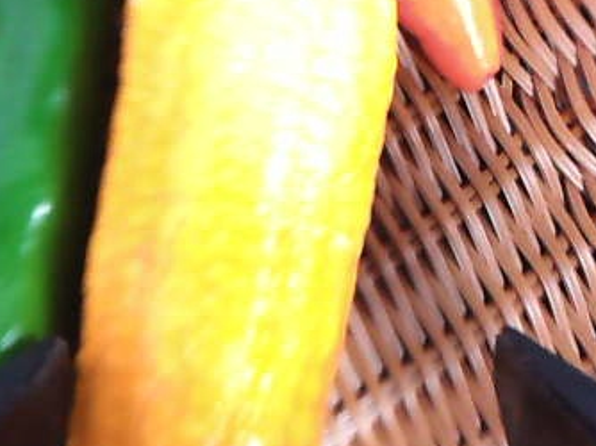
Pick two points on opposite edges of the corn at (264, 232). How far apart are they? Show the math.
Real span: about 4.2 cm
Edges: (98, 209), (361, 247)
Apparent span = sqrt((361 - 98)^2 + (247 - 209)^2) = 266 px
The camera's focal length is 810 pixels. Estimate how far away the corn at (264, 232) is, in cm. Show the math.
Depth = focal length * real span / apparent span = 810 * 4.2 / 266 = 12.8 cm
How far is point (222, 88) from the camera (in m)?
0.120
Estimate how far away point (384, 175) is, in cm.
17.2
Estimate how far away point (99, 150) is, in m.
0.140
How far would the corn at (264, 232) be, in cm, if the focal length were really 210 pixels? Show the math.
Depth = focal length * real span / apparent span = 210 * 4.2 / 266 = 3.3 cm
